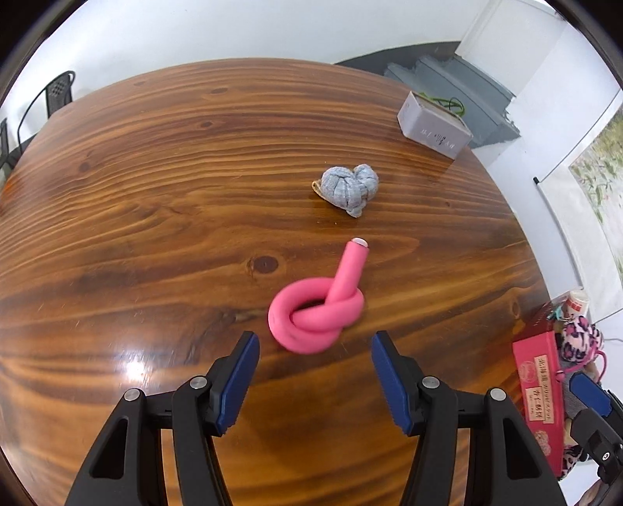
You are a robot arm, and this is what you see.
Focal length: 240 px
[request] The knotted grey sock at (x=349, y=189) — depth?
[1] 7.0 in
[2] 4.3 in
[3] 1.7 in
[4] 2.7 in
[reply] [1] 7.0 in
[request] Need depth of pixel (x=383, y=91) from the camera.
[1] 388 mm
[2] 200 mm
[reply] [1] 388 mm
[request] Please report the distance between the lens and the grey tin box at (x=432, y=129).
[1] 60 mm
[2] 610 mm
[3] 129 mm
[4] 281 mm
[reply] [4] 281 mm
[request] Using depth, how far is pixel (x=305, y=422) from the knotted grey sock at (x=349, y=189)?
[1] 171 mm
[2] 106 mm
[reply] [1] 171 mm
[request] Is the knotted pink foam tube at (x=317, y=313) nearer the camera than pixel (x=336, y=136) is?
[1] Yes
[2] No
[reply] [1] Yes
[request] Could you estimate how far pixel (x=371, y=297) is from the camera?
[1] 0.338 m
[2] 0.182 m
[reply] [2] 0.182 m
